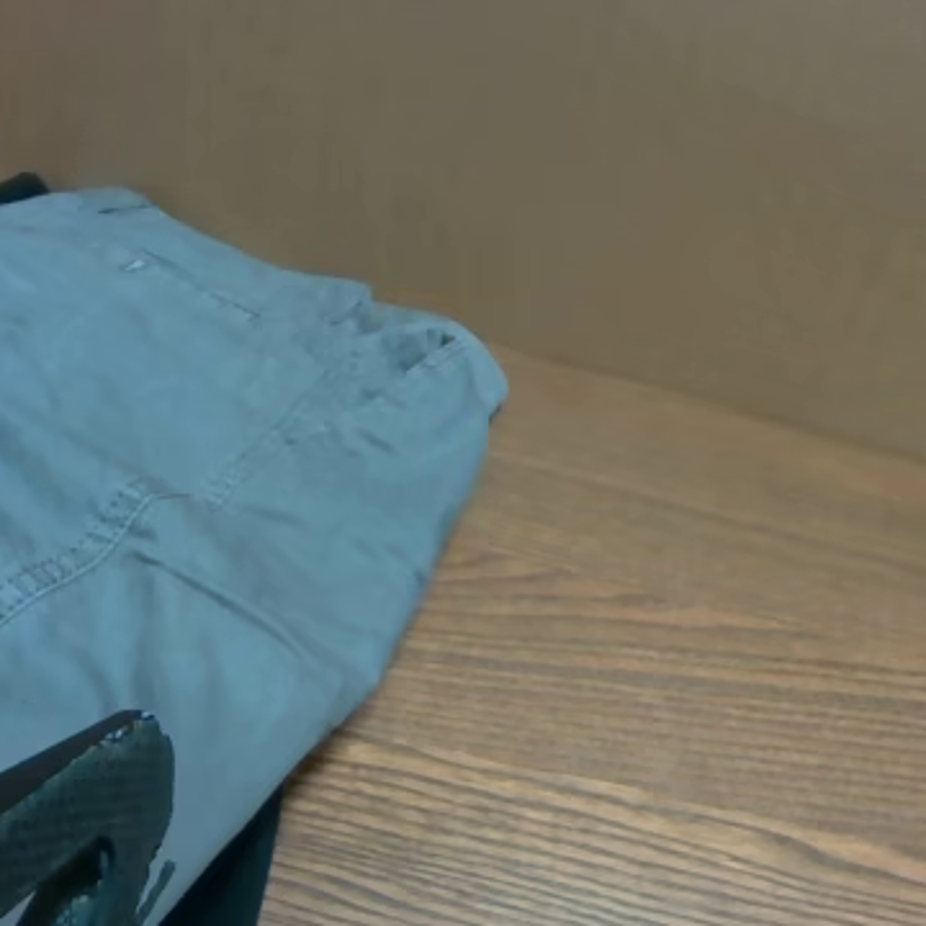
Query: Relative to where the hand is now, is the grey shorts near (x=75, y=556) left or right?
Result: Left.
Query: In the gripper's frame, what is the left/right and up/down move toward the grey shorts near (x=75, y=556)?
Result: 5.8 in left, then 2.4 in down.
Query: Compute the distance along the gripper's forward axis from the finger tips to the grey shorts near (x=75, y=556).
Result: Approx. 5.5 in.
